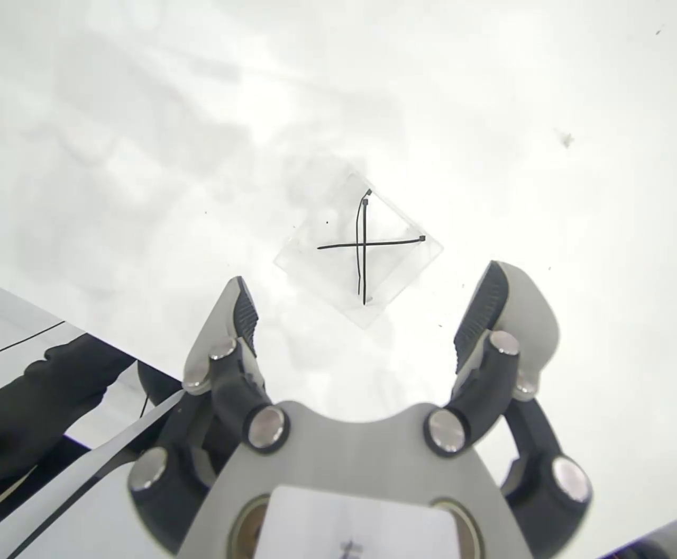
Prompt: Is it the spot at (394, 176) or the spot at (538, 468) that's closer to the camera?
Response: the spot at (538, 468)

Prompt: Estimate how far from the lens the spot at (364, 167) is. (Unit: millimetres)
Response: approximately 196 mm

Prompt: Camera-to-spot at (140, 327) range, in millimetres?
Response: approximately 245 mm

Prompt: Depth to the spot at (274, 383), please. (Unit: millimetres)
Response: approximately 264 mm

